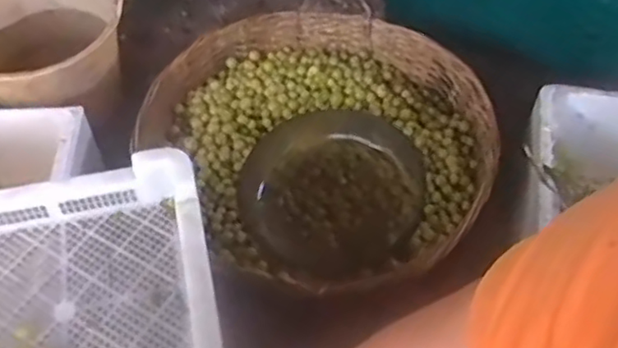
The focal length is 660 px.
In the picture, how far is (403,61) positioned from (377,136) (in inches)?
8.47

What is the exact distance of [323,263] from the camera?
85.0 centimetres

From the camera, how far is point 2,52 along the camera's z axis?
133.5 cm

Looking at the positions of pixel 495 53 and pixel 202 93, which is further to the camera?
pixel 495 53

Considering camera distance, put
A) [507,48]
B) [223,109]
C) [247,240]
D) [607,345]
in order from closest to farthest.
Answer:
[607,345], [247,240], [223,109], [507,48]

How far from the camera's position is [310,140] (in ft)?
3.077

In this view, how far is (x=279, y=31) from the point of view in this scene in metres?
1.114

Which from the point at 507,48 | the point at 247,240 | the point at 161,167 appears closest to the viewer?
the point at 161,167

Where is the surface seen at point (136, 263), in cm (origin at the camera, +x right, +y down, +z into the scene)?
(-17.8, 9.2, 68.0)

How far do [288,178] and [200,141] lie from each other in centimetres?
14.0

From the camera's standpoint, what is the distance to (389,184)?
0.914 m

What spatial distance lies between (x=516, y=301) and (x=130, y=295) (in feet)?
1.541

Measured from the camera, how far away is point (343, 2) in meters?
1.433

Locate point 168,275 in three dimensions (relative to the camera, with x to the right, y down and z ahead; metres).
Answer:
(-0.142, 0.103, 0.669)

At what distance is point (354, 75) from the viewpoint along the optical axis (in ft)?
3.417

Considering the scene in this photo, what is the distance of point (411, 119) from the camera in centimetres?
96.1

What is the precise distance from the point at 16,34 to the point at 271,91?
0.601 m

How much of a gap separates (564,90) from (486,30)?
0.826 feet

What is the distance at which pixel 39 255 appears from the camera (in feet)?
2.246

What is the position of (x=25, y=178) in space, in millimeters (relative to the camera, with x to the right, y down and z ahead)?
(-472, 8, 1097)

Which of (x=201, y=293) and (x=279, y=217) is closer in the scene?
(x=201, y=293)

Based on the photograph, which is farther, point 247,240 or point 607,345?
point 247,240

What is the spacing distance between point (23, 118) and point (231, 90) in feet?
1.068
